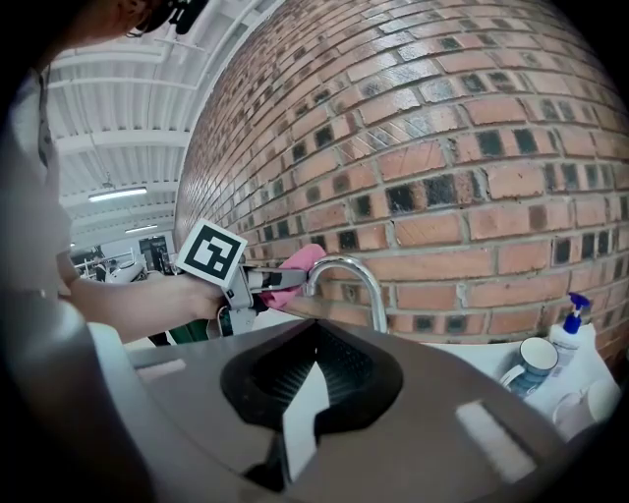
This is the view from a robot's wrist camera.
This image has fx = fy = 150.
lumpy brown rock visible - No.
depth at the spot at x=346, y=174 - 0.279m.
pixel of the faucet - x=371, y=283
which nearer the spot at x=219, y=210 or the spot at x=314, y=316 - The spot at x=314, y=316.
